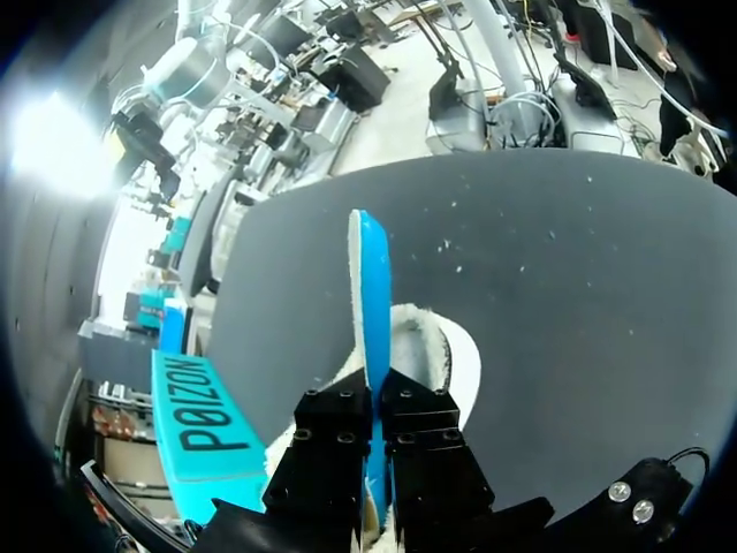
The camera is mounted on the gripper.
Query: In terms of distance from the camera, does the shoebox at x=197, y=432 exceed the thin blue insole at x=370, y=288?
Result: Yes.
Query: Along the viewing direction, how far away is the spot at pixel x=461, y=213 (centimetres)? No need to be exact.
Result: 19 centimetres.
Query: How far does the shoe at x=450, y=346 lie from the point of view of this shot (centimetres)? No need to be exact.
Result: 13 centimetres.
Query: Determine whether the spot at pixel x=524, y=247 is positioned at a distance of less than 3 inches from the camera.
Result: No.
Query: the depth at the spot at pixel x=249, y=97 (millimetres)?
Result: 1243 millimetres.
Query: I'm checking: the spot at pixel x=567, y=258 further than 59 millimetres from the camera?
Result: Yes.
